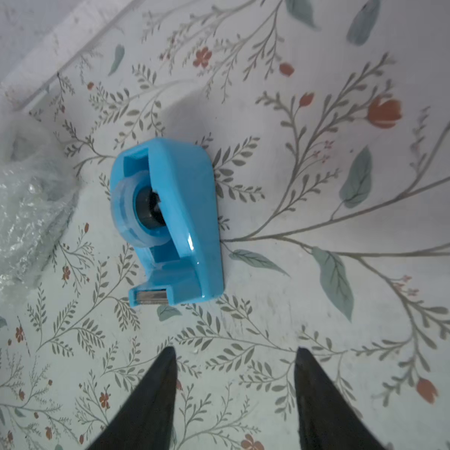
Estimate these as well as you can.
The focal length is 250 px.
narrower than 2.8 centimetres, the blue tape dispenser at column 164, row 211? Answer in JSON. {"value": false}
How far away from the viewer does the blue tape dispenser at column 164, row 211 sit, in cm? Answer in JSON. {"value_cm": 14.6}
